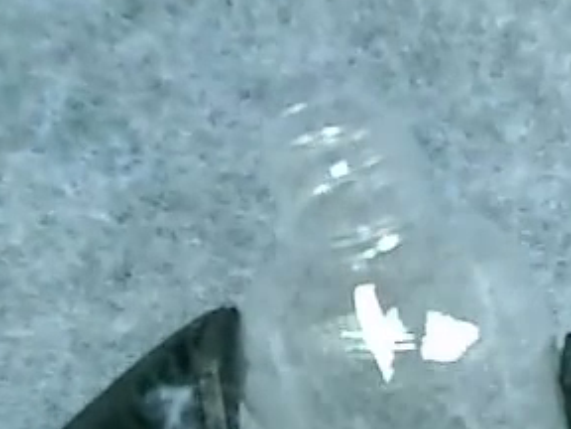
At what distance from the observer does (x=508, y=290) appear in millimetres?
140

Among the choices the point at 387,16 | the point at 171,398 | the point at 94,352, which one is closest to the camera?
the point at 171,398

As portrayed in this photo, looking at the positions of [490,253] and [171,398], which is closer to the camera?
[171,398]

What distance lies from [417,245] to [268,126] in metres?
0.029

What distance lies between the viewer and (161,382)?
109mm

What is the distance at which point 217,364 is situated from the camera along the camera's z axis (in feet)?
0.368

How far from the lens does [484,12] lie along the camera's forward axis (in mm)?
127

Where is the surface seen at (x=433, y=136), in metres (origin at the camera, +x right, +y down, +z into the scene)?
(0.022, -0.012, 0.134)

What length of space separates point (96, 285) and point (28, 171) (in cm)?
2.1

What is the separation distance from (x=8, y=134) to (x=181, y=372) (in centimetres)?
4.9

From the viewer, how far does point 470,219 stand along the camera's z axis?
138 millimetres

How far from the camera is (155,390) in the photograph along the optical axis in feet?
0.354

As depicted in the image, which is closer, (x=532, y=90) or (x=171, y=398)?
(x=171, y=398)

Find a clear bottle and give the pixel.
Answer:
[377, 271]

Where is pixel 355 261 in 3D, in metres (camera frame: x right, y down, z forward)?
(0.011, 0.007, 0.135)

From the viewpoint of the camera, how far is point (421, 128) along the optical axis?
0.133 m

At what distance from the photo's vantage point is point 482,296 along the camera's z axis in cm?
13.8

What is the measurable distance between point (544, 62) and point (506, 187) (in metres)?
0.020
